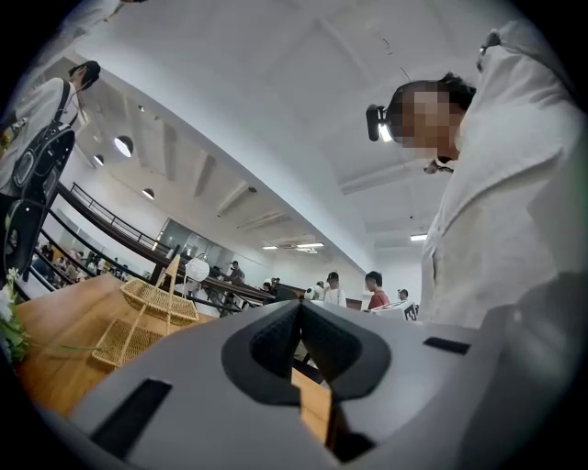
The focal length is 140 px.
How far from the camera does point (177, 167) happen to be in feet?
11.966

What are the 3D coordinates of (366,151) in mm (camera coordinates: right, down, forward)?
(1244, -1493, 2113)

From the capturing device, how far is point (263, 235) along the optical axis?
19.605 ft

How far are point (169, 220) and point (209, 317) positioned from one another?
5771mm

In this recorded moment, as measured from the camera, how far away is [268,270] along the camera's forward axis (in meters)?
5.877

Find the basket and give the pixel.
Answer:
[130,341]

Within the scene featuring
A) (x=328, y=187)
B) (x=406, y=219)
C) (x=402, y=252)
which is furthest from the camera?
(x=402, y=252)

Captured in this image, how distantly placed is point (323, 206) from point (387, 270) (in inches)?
127.04

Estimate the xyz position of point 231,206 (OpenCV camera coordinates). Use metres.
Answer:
(-2.520, -1.088, 5.001)

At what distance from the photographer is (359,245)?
3.322 m

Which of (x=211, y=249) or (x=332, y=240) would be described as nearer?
(x=332, y=240)

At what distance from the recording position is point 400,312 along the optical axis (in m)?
0.171

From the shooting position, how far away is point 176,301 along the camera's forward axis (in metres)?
0.312

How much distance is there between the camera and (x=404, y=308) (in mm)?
176

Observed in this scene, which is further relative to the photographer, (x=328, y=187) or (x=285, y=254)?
(x=285, y=254)

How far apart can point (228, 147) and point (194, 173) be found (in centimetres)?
386.7

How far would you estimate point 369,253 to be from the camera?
382.4 cm

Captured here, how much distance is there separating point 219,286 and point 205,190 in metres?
4.839
